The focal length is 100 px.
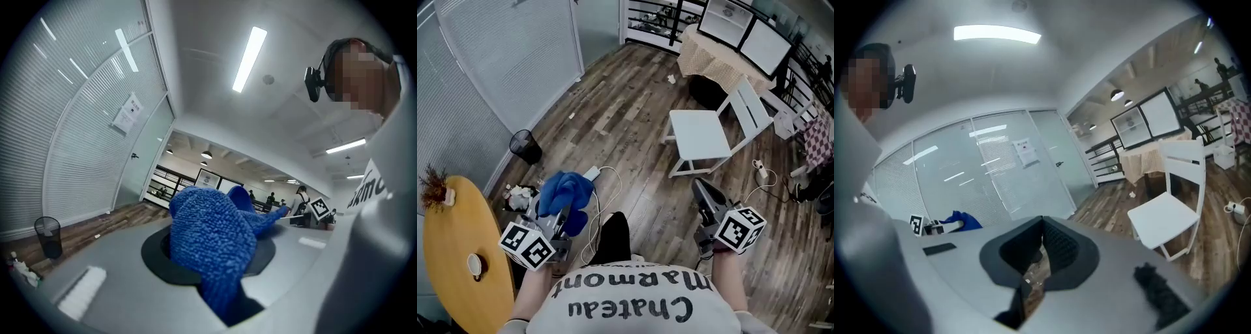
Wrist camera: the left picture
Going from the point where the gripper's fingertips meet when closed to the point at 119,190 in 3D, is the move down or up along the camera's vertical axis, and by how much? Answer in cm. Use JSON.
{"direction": "down", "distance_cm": 37.9}

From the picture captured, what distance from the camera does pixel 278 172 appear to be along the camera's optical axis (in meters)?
2.929

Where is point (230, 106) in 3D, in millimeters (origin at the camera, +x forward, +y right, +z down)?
(2842, 785, -1915)

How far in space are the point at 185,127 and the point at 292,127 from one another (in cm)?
361.8

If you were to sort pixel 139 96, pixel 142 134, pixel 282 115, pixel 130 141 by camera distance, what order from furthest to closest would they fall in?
pixel 282 115
pixel 142 134
pixel 130 141
pixel 139 96

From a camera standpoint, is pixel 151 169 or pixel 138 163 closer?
pixel 138 163

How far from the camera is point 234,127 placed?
2809mm

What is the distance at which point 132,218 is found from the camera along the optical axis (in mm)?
1319

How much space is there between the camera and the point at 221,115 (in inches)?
110.95

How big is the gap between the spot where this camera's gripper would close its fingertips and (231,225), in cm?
5.3

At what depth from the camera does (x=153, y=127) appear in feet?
5.687

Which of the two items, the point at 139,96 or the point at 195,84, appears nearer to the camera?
the point at 139,96

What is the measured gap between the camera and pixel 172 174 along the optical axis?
2.527 metres

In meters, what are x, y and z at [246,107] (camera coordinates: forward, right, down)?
(2.786, 1.295, -1.881)

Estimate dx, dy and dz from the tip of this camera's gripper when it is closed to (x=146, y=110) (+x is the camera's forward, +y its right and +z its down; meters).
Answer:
(1.186, -0.950, -0.919)

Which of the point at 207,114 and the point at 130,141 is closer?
the point at 130,141

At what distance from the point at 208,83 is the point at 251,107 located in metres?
1.506

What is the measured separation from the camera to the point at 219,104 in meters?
2.827

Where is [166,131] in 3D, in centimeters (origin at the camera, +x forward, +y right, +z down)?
(231.8, -99.8, -85.8)

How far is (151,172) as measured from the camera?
7.466ft

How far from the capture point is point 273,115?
2.646 m

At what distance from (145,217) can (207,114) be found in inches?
119.57

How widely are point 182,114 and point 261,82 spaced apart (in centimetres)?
232.3

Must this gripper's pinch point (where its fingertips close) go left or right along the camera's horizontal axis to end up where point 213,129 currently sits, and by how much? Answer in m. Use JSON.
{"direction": "right", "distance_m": 0.225}

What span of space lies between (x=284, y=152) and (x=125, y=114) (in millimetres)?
4205

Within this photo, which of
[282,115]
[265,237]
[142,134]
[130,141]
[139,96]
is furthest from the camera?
[282,115]

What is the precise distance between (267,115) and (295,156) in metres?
1.879
